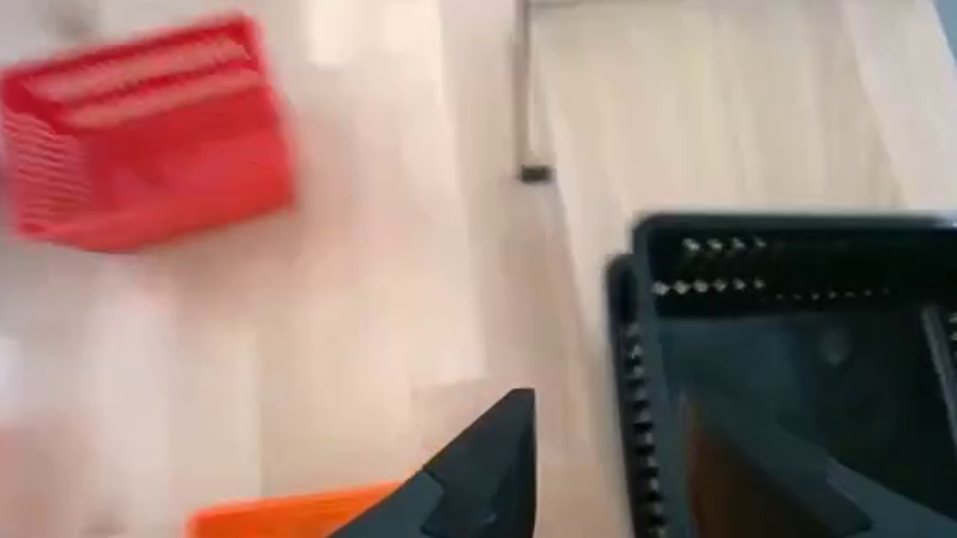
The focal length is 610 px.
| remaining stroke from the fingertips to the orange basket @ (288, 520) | 17 cm |
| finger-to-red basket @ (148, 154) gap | 43 cm |
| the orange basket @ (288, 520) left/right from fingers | left by 16 cm |
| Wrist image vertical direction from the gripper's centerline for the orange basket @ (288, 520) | down |
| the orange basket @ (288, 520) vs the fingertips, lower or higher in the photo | lower |
